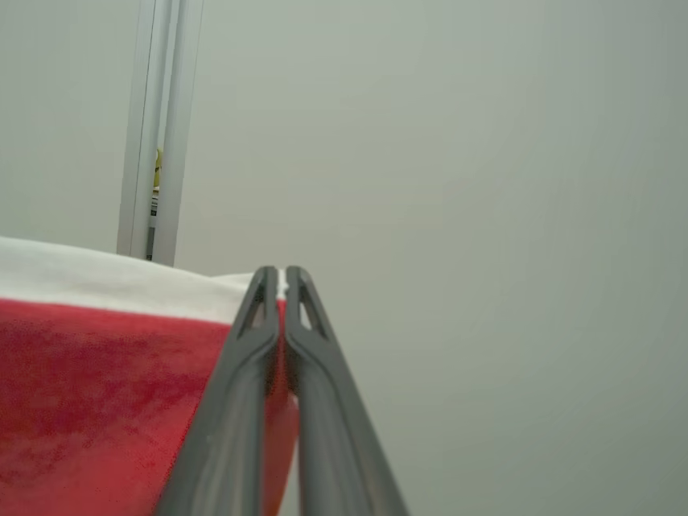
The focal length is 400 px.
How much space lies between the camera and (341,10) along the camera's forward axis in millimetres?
512

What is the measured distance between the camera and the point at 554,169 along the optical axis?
22.32 inches

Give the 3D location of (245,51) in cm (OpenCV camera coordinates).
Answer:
(-12.9, -27.1, 50.0)

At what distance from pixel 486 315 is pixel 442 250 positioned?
10.9 cm

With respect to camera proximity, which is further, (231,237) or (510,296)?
(510,296)

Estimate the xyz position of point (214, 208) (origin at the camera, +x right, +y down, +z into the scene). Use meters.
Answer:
(-0.174, -0.067, 0.511)

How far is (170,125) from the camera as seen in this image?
494 millimetres

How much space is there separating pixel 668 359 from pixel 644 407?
7.7cm

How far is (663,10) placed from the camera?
56.4 centimetres

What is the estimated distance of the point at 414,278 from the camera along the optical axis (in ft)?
1.823

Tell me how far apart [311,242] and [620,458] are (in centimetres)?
55.3

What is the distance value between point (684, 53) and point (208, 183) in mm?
666

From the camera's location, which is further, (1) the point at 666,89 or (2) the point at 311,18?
(1) the point at 666,89

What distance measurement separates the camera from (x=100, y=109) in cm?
47.3

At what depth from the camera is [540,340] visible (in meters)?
0.586

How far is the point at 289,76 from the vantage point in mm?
510

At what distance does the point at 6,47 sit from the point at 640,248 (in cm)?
89.8

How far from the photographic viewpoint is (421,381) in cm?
56.9

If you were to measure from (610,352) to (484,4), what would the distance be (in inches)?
19.98

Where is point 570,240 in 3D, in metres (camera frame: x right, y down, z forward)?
(0.306, -0.024, 0.579)
